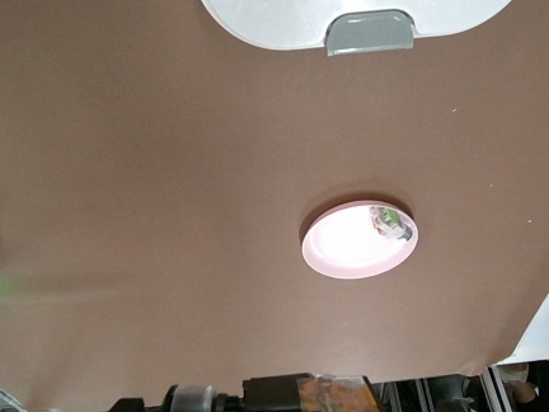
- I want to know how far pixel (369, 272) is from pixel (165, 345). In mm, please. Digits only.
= 455
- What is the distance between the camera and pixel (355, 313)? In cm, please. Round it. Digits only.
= 96
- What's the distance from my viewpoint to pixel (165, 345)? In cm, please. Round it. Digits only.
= 100
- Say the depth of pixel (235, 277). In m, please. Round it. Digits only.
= 0.84
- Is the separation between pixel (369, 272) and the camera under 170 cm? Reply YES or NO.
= YES.
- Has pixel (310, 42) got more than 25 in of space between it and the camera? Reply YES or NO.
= NO.
